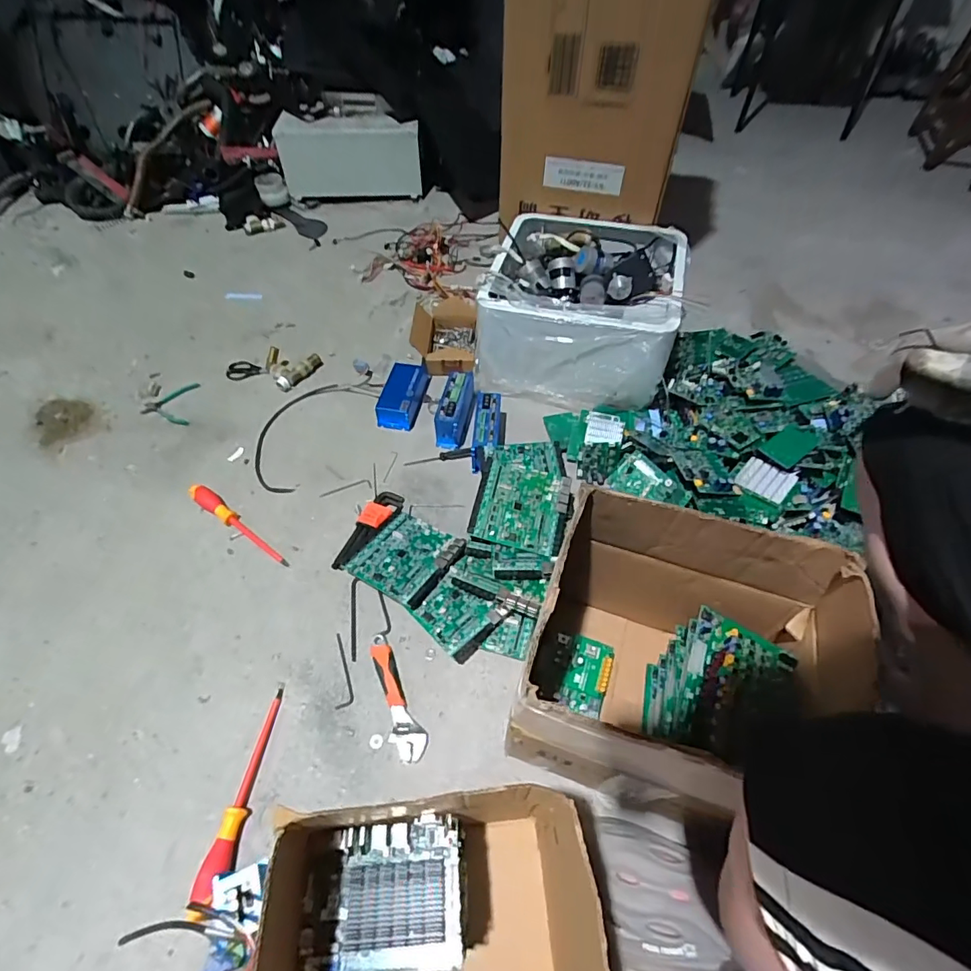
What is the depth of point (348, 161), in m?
1.35
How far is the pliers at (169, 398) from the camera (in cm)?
110.2
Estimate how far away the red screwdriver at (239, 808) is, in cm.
65.4
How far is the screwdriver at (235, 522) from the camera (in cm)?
90.7
